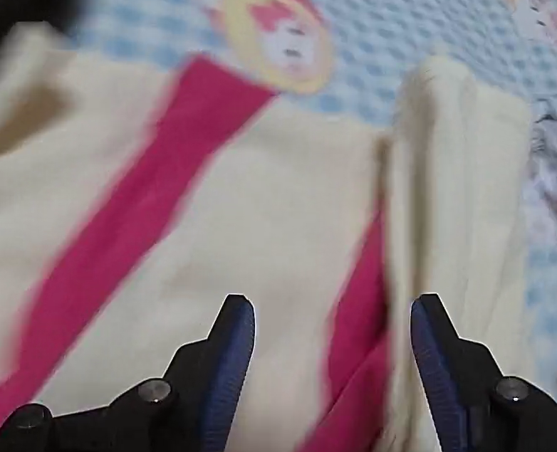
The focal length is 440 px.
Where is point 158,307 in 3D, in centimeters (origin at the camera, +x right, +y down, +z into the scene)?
(-4.4, 3.0, 15.7)

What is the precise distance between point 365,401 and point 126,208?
0.123 metres

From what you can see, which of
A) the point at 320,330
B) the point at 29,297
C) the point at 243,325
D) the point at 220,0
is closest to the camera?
the point at 243,325

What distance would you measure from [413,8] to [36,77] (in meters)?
0.393

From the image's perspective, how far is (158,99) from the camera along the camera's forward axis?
8.21 inches

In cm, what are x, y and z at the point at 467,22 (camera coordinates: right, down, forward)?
(22.9, -25.1, 46.7)

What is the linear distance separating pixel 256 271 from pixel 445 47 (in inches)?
13.77

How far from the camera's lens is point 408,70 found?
0.348 m

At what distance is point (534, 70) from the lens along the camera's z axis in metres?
0.477

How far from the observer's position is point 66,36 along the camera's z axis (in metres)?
0.202

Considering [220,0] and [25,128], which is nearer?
[25,128]

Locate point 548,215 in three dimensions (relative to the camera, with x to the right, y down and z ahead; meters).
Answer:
(0.237, -0.006, 0.338)

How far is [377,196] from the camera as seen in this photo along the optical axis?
222 millimetres

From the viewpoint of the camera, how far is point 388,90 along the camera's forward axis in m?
0.320

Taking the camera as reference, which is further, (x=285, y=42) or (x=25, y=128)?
(x=285, y=42)

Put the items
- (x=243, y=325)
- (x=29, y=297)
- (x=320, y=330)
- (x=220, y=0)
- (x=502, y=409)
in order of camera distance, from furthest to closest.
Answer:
(x=220, y=0) > (x=320, y=330) > (x=29, y=297) > (x=243, y=325) > (x=502, y=409)

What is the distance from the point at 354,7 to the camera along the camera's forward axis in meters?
0.363

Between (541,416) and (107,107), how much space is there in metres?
0.202

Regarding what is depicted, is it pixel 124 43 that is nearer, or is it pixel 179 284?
pixel 179 284

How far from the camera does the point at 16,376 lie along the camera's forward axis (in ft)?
0.425

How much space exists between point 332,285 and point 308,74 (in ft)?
0.520

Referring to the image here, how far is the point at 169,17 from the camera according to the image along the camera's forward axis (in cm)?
24.4

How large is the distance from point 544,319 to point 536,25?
18.89 inches
